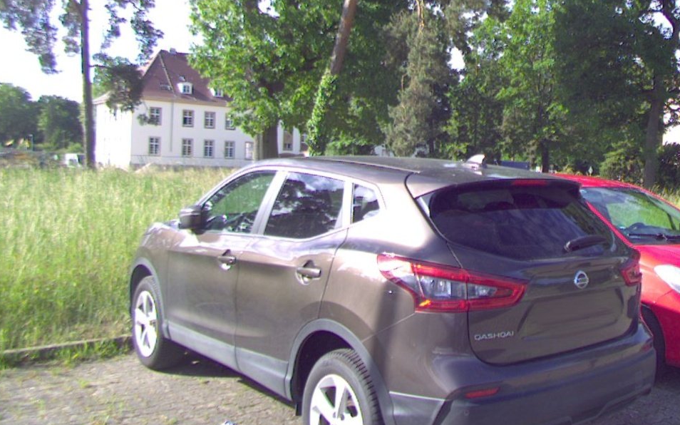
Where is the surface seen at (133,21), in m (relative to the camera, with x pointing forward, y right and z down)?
(43.58, -11.93, -10.87)

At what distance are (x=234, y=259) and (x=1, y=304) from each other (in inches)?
114

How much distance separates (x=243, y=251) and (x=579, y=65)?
108 feet

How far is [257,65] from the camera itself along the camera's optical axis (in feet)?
105

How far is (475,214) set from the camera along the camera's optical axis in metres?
3.87

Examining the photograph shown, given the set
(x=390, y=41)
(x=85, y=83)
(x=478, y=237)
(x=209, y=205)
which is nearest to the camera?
(x=478, y=237)

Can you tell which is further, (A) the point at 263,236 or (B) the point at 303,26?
(B) the point at 303,26

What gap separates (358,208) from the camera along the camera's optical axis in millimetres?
3618

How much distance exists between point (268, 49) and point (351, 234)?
27070mm

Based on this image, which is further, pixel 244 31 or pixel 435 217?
pixel 244 31

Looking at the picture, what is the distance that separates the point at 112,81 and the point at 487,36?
1077 inches

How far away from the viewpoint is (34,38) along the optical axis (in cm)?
4342

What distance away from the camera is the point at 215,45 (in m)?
31.1

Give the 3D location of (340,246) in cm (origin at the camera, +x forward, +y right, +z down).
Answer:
(346, 1, 16)

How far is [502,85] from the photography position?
64132 mm

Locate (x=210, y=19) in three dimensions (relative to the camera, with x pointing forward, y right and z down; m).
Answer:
(32.25, -5.63, -8.24)

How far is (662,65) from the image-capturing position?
28.7 meters

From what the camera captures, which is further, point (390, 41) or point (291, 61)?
point (291, 61)

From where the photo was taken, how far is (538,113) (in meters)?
56.4

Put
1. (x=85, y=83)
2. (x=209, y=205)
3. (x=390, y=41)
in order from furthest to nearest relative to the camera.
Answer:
(x=85, y=83) → (x=390, y=41) → (x=209, y=205)

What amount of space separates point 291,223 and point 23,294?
3298 mm

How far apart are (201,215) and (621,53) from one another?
96.7ft

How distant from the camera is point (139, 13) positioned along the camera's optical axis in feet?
143
